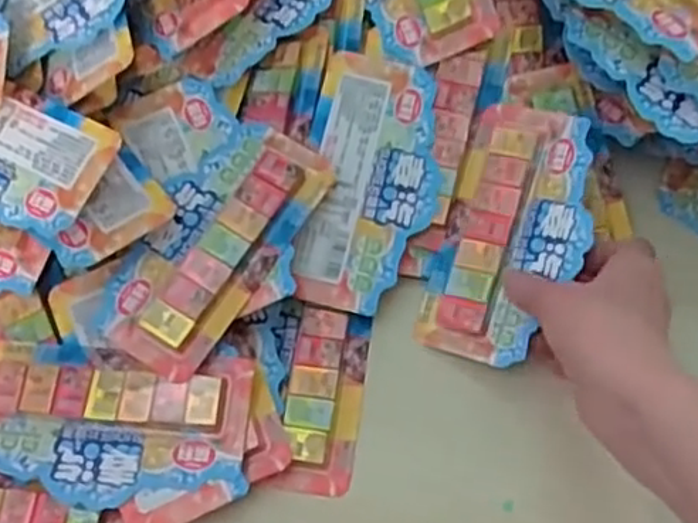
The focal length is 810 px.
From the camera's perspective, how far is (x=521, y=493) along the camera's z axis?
1.377ft

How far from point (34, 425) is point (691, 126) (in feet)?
1.216

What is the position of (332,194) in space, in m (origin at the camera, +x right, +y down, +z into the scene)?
(-0.009, -0.038, 0.459)

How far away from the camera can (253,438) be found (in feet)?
1.385

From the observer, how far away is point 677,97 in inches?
16.48

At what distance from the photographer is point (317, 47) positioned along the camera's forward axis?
482 mm

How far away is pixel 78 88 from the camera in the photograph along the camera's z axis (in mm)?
456

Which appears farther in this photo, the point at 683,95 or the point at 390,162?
the point at 390,162

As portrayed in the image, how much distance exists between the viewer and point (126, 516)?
40.8cm

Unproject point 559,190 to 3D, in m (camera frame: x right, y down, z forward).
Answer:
(0.116, -0.039, 0.445)

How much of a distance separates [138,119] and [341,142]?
11.8 cm

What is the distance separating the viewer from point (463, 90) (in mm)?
470

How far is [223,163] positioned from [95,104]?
3.06 inches

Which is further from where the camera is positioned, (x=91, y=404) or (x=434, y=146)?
(x=434, y=146)

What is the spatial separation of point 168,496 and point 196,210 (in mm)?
151

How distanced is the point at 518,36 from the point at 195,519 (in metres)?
0.325

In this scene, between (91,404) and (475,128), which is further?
(475,128)

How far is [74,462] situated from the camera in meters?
0.416

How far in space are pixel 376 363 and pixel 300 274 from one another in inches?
2.58

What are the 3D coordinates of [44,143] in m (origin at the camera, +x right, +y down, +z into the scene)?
(-0.163, -0.063, 0.440)

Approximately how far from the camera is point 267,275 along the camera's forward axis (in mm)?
438
